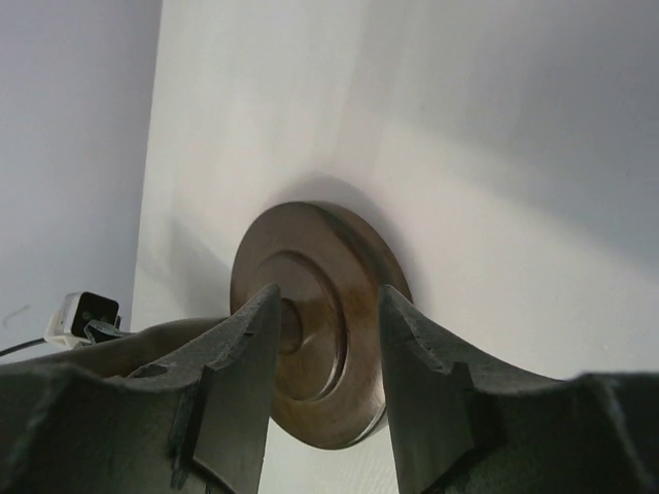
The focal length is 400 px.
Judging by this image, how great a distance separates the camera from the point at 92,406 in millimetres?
37

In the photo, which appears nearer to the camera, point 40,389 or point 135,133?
point 40,389

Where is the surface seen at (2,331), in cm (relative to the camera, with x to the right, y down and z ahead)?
(-41.1, 10.6, 49.6)

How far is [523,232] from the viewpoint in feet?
0.562

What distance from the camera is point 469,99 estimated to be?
0.604ft

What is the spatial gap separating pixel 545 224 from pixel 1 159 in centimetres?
51.4

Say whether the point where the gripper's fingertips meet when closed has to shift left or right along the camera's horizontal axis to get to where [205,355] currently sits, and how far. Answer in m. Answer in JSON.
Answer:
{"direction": "left", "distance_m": 0.024}

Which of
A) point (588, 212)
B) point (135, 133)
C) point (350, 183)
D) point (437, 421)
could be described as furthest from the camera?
point (135, 133)

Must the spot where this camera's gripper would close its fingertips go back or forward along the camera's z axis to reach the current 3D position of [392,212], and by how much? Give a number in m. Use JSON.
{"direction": "forward", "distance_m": 0.069}

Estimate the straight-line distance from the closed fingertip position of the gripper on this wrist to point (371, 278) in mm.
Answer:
60

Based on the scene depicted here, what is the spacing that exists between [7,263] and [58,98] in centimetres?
20.3

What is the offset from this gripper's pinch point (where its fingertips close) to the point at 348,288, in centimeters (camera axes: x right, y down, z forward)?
(1.0, 0.6, 6.9)

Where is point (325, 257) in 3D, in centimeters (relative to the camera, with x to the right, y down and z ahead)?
(-0.4, 0.6, 22.8)

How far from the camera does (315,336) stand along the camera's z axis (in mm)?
234

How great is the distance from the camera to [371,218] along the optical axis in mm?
230

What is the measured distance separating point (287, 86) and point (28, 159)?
1.129ft

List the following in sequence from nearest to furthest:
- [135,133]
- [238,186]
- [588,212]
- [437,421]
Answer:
1. [437,421]
2. [588,212]
3. [238,186]
4. [135,133]

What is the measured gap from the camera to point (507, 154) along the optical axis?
17.4cm

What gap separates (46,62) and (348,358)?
17.24 inches

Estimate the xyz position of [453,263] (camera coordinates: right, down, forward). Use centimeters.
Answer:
(5.9, 0.8, 19.5)

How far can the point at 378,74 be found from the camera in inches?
8.63

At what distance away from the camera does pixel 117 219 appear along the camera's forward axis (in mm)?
524

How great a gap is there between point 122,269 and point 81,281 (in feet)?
0.168

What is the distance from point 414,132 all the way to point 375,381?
130 millimetres

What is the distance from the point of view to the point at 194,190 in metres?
0.378

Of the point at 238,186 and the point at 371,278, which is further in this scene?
the point at 238,186

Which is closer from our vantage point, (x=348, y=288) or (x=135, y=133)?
(x=348, y=288)
